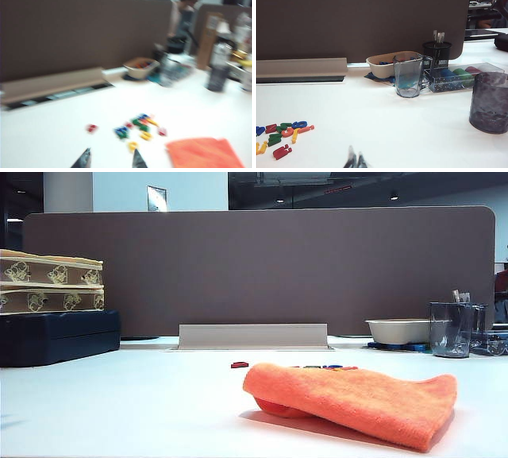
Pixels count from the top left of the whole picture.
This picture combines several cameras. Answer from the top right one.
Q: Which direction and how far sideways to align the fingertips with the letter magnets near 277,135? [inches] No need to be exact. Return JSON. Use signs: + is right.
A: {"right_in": -7}
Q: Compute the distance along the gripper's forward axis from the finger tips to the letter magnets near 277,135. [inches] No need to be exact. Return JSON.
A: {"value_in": 8}
